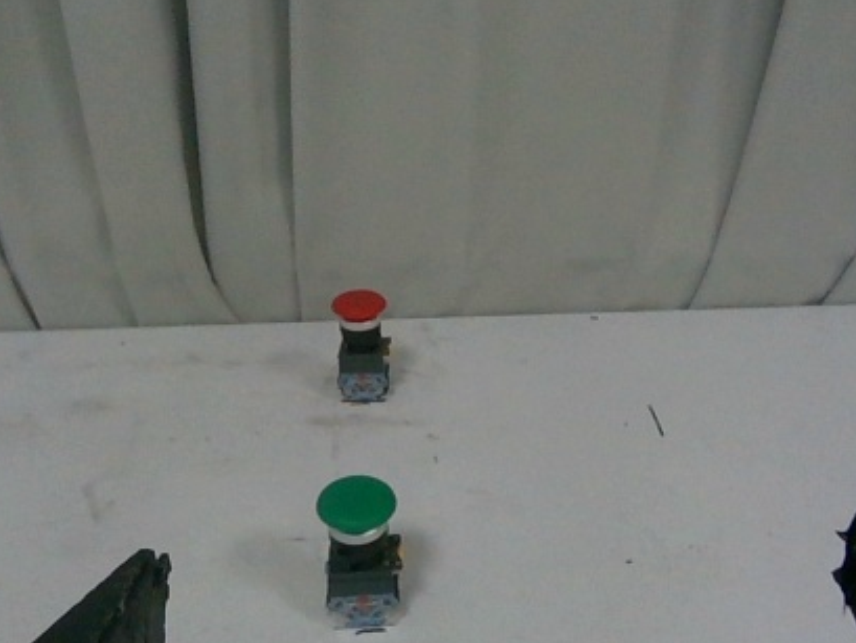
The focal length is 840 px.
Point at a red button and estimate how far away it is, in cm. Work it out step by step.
Pixel: (356, 304)
Endpoints: (331, 305), (386, 305)
Apparent size = 386 - 331 = 55 px
Actual size ≈ 3.7 cm
Distance = focal length × actual size / apparent size = 840 × 3.7 / 55 = 56.5 cm
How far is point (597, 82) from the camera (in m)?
0.59
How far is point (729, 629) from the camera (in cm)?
41.8
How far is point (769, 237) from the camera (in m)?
0.66
